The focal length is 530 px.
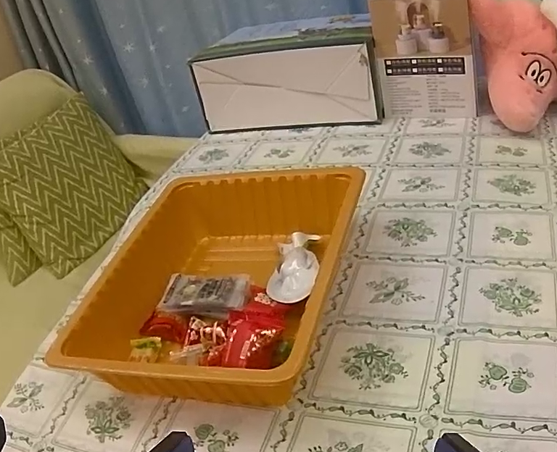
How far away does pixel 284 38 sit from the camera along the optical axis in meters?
0.780

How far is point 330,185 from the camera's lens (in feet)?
1.757

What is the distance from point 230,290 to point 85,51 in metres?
1.272

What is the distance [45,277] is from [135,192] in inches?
13.09

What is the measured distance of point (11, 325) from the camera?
1.147m

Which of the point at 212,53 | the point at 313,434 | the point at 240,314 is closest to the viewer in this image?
the point at 313,434

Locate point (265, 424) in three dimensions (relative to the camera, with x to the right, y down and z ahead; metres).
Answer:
(-0.011, 0.143, 0.377)

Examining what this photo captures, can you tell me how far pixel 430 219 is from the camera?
54.0 centimetres

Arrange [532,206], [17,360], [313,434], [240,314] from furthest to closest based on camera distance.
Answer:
[17,360] → [532,206] → [240,314] → [313,434]

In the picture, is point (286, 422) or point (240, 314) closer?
point (286, 422)

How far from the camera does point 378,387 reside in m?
0.381

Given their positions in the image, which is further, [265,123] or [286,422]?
[265,123]

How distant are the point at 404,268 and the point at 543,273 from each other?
0.418 ft

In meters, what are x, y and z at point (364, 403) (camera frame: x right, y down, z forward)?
(0.061, 0.126, 0.372)

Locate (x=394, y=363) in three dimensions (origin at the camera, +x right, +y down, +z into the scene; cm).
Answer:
(8.7, 10.3, 39.6)

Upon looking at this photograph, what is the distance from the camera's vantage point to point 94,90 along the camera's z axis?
1.553 metres

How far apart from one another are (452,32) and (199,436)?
581 millimetres

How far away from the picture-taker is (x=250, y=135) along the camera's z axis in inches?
32.06

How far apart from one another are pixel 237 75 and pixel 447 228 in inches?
16.34

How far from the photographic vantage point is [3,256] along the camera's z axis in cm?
130.6

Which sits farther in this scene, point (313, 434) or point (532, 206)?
point (532, 206)

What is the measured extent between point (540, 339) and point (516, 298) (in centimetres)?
5.0

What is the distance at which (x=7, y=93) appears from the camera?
1389 mm
